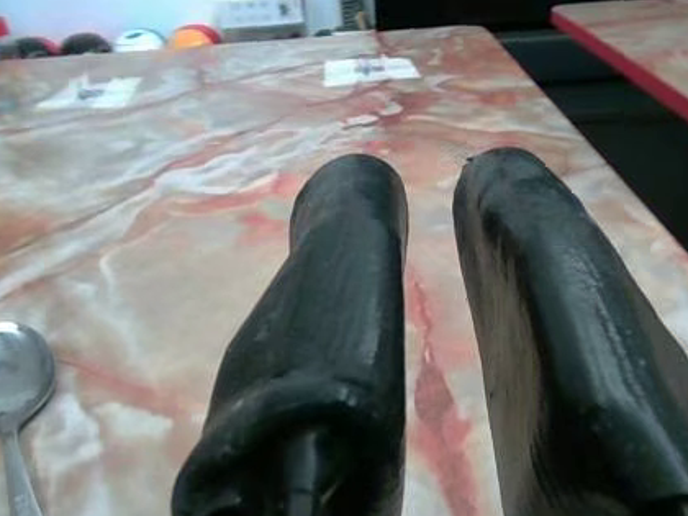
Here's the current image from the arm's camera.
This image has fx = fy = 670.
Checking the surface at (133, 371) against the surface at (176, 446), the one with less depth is the surface at (176, 446).
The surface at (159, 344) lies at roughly 12.8 inches from the camera.
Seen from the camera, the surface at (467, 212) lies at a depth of 3.7 inches.
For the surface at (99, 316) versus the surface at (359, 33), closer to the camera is the surface at (99, 316).
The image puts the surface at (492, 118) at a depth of 22.3 inches.
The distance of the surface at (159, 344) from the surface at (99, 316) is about 1.9 inches.
